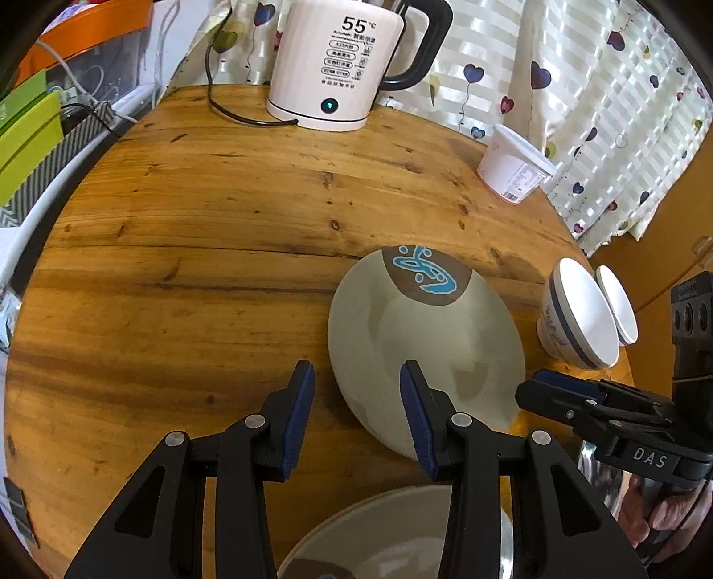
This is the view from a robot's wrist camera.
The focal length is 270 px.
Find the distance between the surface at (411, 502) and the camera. 10.0 centimetres
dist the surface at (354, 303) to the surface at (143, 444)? 14.7 centimetres
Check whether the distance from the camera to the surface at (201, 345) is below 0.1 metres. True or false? false
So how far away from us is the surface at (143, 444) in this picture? 9.7 centimetres
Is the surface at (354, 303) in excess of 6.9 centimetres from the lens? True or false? true
